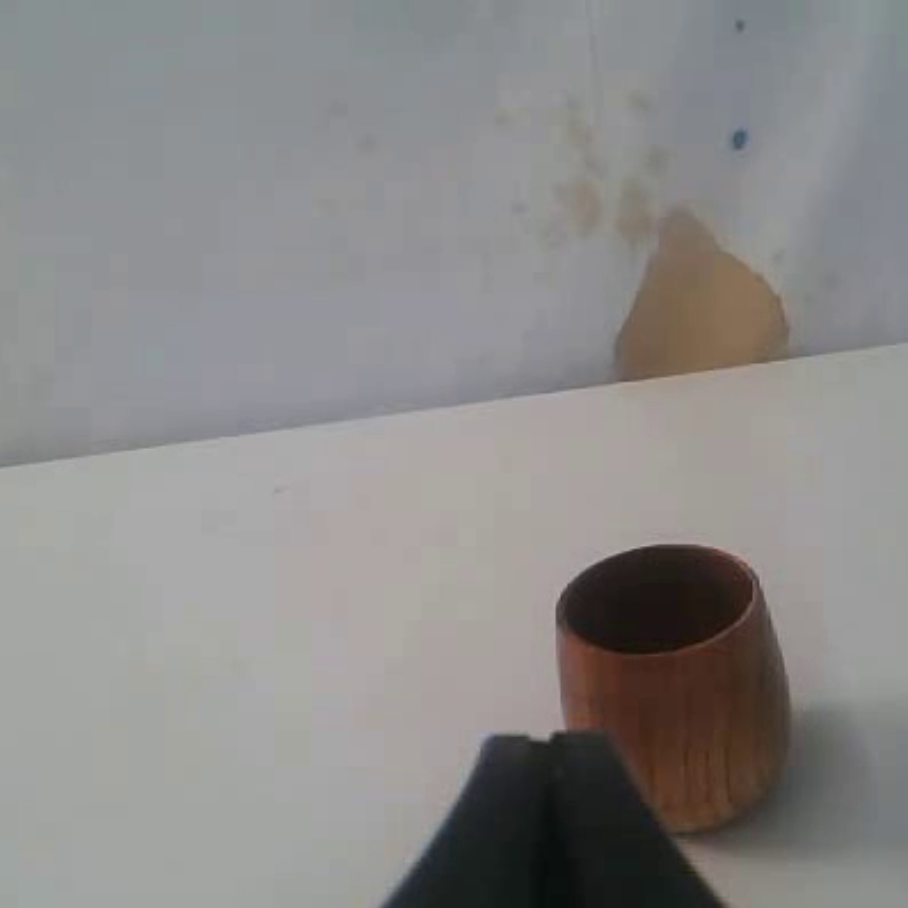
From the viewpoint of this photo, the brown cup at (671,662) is 13 in away.
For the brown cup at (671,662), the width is 3 in.
